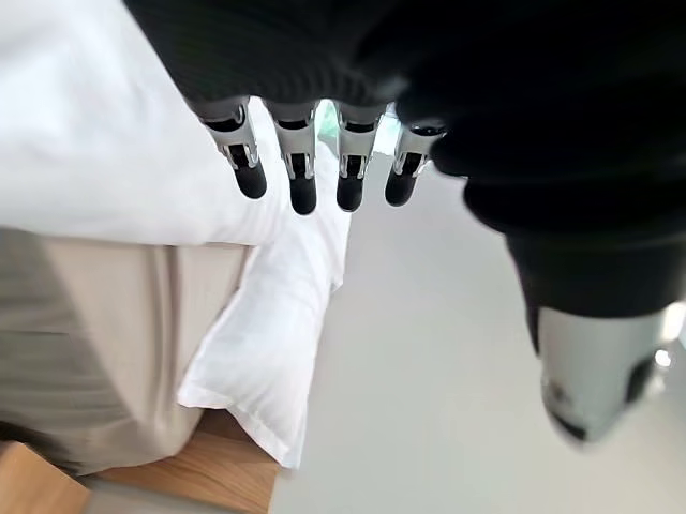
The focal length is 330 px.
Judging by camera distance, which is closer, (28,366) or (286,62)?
(286,62)

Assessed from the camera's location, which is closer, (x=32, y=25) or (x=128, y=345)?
(x=32, y=25)

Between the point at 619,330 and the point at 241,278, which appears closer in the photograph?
the point at 619,330

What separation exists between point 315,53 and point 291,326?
0.613 m

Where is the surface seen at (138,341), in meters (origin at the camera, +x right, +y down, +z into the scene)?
(-0.200, 0.061, 0.321)

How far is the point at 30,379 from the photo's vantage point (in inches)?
11.58

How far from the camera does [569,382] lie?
0.292 feet

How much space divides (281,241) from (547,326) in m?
0.711

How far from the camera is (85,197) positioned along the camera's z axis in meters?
0.166

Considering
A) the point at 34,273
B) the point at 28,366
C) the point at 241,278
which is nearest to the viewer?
the point at 34,273

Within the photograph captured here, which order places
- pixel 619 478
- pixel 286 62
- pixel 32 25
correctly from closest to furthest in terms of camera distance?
pixel 286 62, pixel 32 25, pixel 619 478

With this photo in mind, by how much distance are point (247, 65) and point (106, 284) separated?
0.793 ft

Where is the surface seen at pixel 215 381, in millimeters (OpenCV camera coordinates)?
(-206, 162, 520)

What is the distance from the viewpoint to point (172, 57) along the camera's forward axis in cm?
6.5

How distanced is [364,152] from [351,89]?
0.076 m

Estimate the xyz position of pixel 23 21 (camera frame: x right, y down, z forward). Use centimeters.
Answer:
(-11.2, -8.8, 11.2)

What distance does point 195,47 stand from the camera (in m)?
0.061

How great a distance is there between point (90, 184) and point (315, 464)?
72.4cm

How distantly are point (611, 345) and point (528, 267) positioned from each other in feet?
0.084

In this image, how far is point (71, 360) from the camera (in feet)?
0.921

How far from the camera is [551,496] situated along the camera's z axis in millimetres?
819

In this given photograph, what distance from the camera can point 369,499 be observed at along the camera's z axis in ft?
2.345

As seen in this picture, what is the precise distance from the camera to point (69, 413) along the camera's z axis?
35.5 cm
